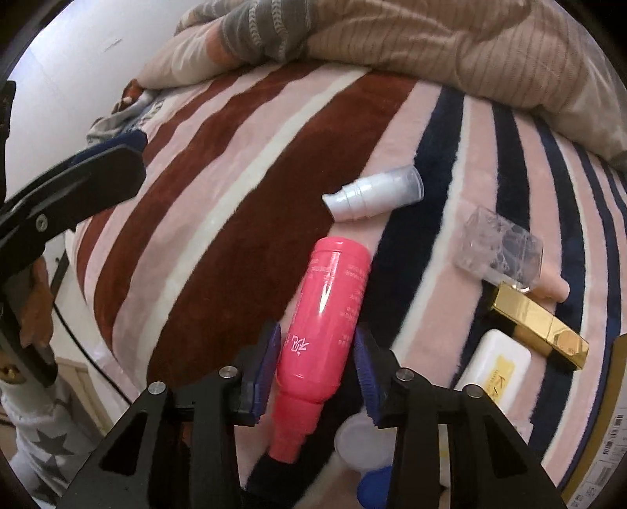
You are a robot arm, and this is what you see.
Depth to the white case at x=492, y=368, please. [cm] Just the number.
8.8
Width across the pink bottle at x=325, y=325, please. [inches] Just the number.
1.2
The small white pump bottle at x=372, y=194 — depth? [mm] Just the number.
135
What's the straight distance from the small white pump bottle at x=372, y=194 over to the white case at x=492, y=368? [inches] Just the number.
4.7
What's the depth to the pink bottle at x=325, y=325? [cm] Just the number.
10.6
